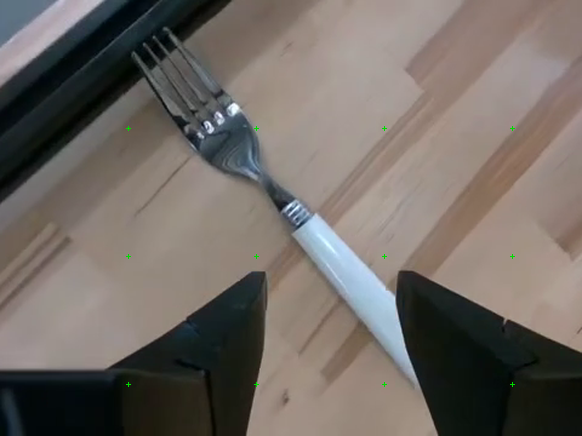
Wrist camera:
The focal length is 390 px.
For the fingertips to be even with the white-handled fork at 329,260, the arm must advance 0.04 metres.
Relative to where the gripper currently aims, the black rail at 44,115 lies 0.10 metres to the left and 0.04 metres up.
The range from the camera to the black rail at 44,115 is 0.13 metres.
